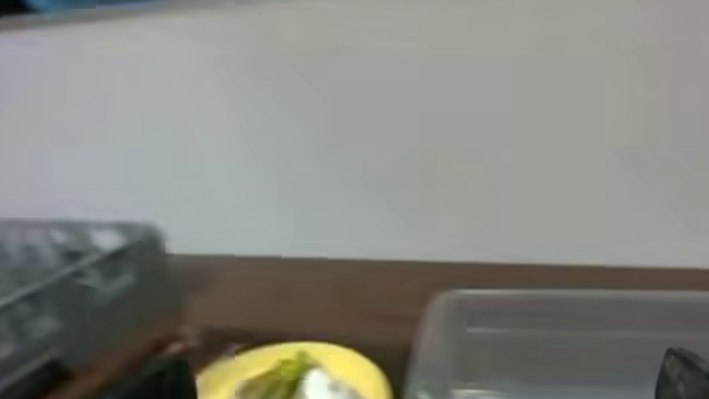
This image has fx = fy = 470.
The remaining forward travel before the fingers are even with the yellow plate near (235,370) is 0.261 meters.
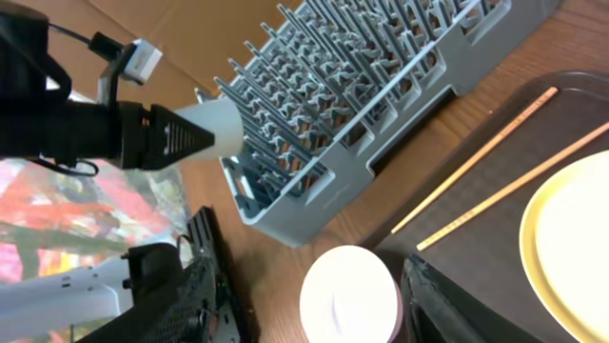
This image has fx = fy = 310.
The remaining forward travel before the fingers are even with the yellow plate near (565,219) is 0.166 meters.
